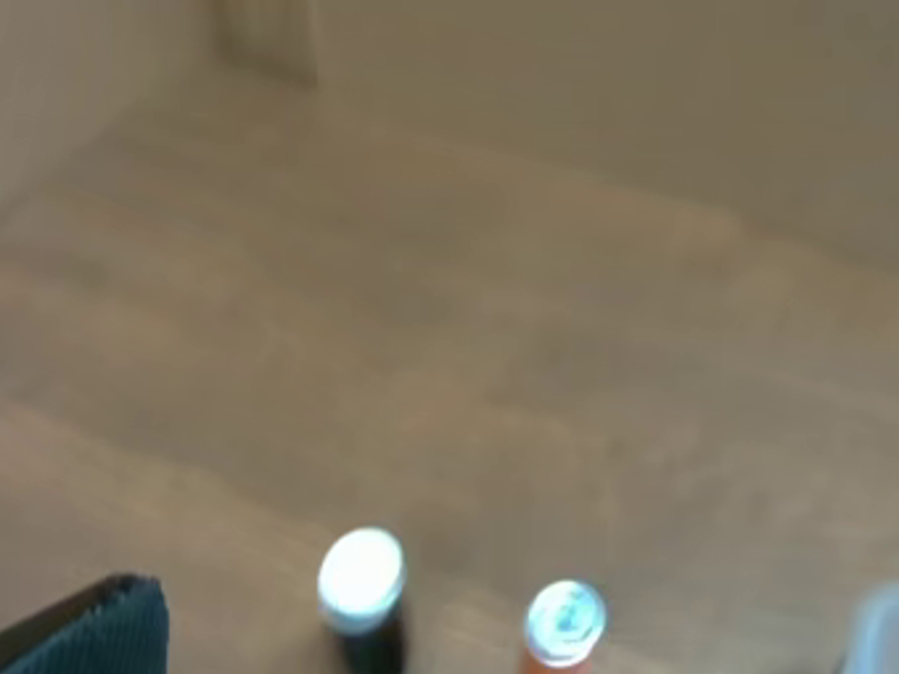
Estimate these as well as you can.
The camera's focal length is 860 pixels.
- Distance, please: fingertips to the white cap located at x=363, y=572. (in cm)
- 25.9 centimetres
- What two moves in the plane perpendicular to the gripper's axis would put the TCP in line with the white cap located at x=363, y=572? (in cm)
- left: 8.2 centimetres, then down: 16.1 centimetres
